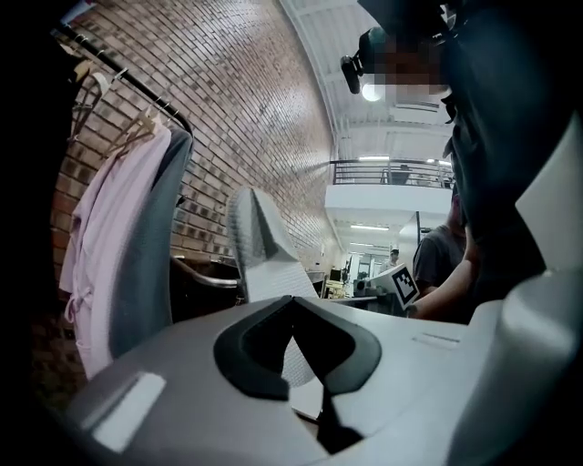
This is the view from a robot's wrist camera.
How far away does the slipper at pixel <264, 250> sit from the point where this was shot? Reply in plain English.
In this image, the depth of the slipper at pixel <264, 250> is roughly 0.6 ft.
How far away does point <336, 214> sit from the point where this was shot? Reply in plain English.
In this image, the depth of point <336, 214> is roughly 11.7 ft.
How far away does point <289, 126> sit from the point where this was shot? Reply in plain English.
In this image, the depth of point <289, 126> is roughly 4.6 ft.
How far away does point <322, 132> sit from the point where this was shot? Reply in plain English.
In this image, the depth of point <322, 132> is roughly 9.3 ft.
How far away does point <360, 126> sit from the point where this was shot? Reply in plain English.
In this image, the depth of point <360, 126> is roughly 12.2 ft.
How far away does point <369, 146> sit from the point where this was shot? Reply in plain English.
In this image, the depth of point <369, 146> is roughly 13.2 ft.
